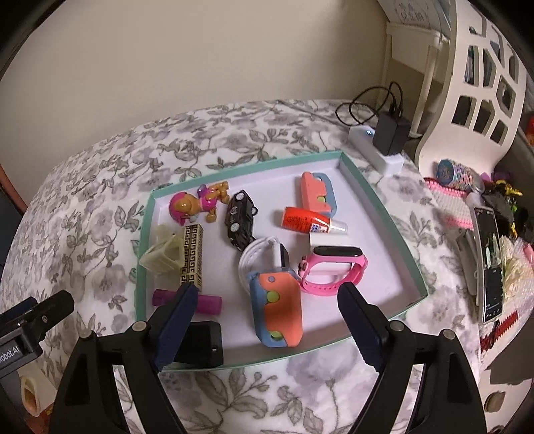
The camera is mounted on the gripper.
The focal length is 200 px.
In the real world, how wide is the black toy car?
3.1 cm
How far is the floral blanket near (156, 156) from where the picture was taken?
35.9 cm
